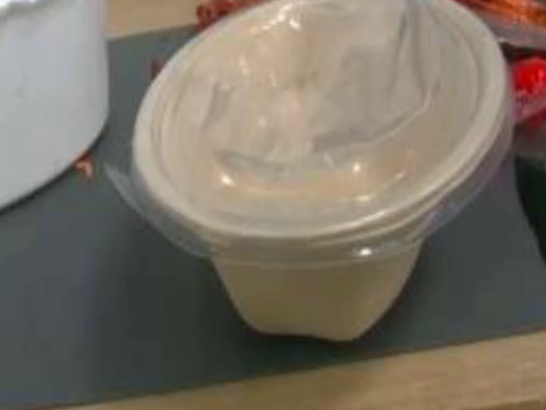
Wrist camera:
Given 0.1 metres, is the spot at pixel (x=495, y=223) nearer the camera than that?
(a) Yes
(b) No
(b) No
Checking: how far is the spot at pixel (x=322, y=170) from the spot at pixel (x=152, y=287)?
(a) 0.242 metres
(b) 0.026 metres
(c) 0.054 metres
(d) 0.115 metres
(d) 0.115 metres
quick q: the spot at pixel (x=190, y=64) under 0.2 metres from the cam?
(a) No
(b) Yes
(a) No
